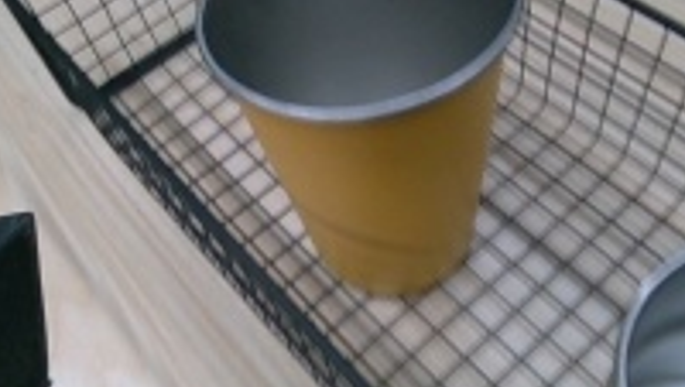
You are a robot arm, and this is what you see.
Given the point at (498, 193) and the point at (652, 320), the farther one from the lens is the point at (498, 193).
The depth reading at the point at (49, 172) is 31.8 cm.
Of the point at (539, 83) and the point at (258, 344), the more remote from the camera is the point at (539, 83).
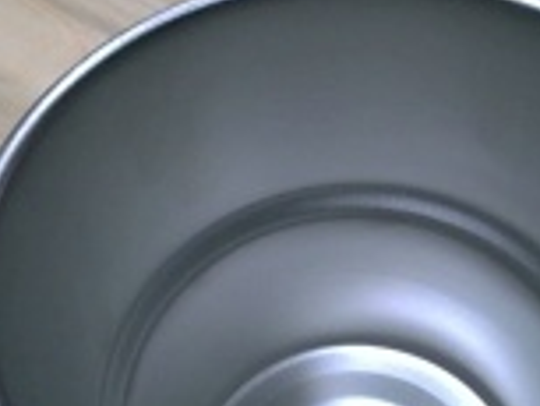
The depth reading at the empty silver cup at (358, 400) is 12.2 cm.
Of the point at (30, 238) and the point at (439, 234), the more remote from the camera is the point at (439, 234).
